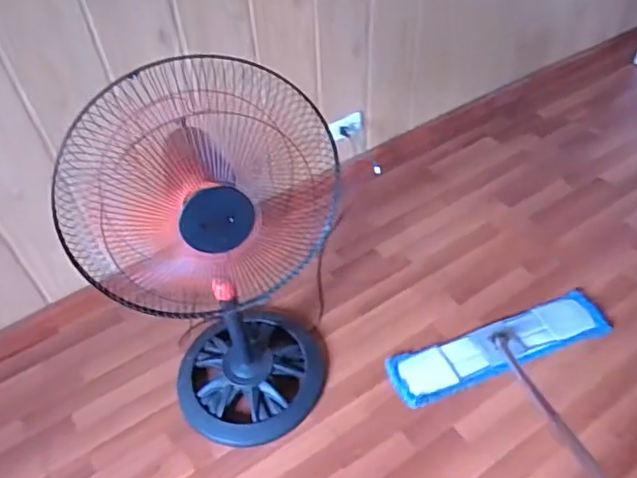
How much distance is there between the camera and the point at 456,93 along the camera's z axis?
6.564ft

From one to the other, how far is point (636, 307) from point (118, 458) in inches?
55.78

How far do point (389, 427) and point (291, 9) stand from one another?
1072 mm

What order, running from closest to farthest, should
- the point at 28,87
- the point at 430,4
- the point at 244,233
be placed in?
1. the point at 244,233
2. the point at 28,87
3. the point at 430,4

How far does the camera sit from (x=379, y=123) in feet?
6.05

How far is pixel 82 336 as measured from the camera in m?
1.55

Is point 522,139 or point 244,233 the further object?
point 522,139

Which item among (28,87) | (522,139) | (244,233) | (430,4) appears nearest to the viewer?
(244,233)

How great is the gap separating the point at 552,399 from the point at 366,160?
36.13 inches

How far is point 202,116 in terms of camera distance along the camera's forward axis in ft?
2.98

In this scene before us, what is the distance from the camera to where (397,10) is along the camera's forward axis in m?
1.64

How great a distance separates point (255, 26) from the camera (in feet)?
4.43

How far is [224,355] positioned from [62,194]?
79.6 cm

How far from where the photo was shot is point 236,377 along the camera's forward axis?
55.07 inches

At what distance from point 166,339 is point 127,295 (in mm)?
563

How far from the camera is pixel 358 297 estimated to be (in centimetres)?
161.2

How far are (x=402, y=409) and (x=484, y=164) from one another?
1.01 metres

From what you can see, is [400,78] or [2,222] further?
[400,78]

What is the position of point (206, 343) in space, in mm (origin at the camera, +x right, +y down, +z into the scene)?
(-302, 280, 1483)

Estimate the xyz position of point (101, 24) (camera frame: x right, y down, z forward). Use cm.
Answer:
(-45.8, -45.3, 116.5)

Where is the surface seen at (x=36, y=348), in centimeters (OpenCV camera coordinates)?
(-77.5, 30.0, 151.6)

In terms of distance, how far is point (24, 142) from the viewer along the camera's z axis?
1232mm

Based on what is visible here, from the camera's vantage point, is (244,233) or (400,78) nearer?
(244,233)
